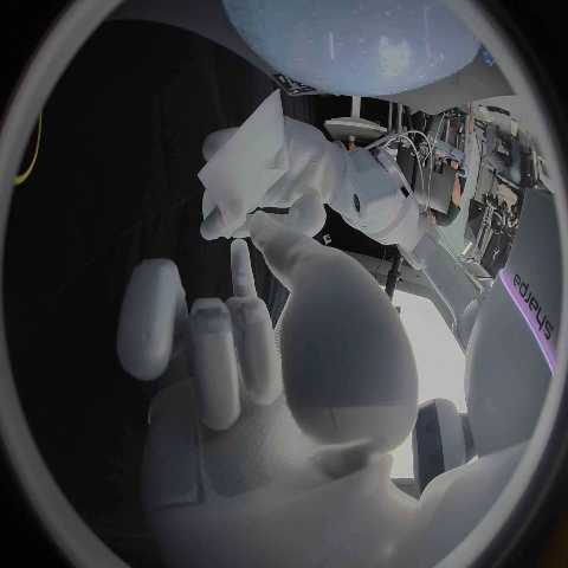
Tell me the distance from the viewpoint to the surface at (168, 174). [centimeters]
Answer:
Approximately 42.9 centimeters.
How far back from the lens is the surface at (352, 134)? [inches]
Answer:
Approximately 53.4 inches.
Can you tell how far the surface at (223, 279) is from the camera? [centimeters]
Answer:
Approximately 85.7 centimeters.
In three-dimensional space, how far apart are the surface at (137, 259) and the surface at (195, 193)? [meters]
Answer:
Approximately 0.315 meters.
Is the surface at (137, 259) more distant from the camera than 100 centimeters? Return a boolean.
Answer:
False
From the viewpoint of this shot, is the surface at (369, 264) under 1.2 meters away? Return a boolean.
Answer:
False
